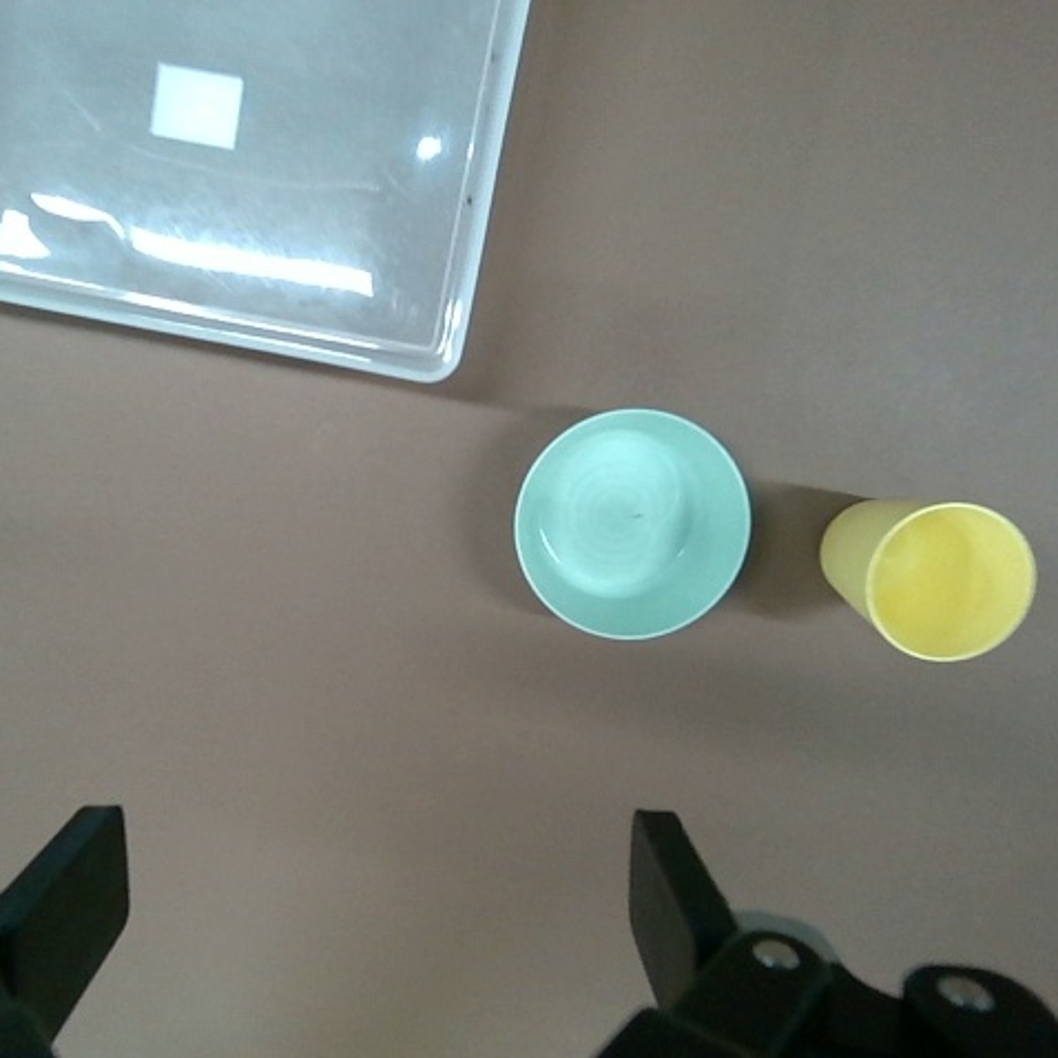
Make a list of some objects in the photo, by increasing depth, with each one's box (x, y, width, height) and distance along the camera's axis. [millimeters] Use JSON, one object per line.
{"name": "yellow cup", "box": [821, 500, 215, 162], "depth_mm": 446}
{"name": "turquoise bowl", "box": [516, 409, 234, 231], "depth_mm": 481}

